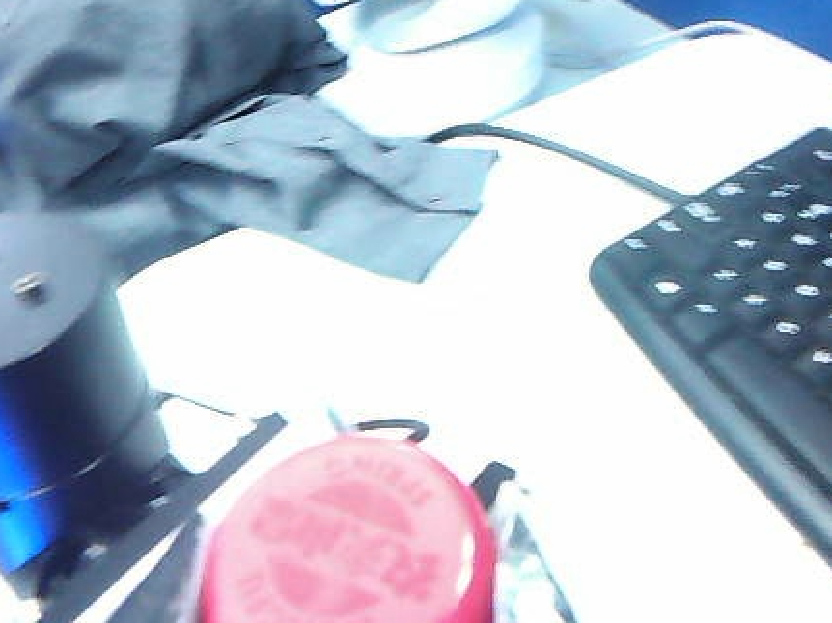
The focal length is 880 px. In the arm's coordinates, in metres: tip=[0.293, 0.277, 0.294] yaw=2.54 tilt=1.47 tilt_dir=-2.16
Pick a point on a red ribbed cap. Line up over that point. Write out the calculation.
Red ribbed cap: pixel (356, 550)
Where the gripper would land: (355, 531)
Error right in the image ≈ 0.003 m
Error up in the image ≈ -0.009 m
Image right, in the arm's axes = (cos(yaw), sin(yaw)) = (cos(2.54), sin(2.54)) = (-0.824, 0.566)
Image up, in the arm's axes = (-sin(yaw), cos(yaw)) = (-0.566, -0.824)
Move = error right × image right + error up × image up = 0.003 × (-0.824, 0.566) + (-0.009) × (-0.566, -0.824) = (0.003, 0.009) m
New position = tip + move = (0.293, 0.277) + (0.003, 0.009) = (0.296, 0.286) m
Distance to move = √(0.003² + 0.009²) = 0.009 m
Lined up before the move (within 0.02 m)? 0.009 < 0.02, so yes
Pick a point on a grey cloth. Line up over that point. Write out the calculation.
Grey cloth: pixel (124, 95)
Where the gripper would land: (355, 531)
Error right in the image ≈ -0.196 m
Error up in the image ≈ 0.367 m
Image right, in the arm's axes = (cos(yaw), sin(yaw)) = (cos(2.54), sin(2.54)) = (-0.824, 0.566)
Image up, in the arm's axes = (-sin(yaw), cos(yaw)) = (-0.566, -0.824)
Move = error right × image right + error up × image up = -0.196 × (-0.824, 0.566) + 0.367 × (-0.566, -0.824) = (-0.046, -0.413) m
New position = tip + move = (0.293, 0.277) + (-0.046, -0.413) = (0.247, -0.136) m
Distance to move = √((-0.046)² + (-0.413)²) = 0.416 m
Lined up before the move (within 0.02 m)? 0.416 ≥ 0.02, so no
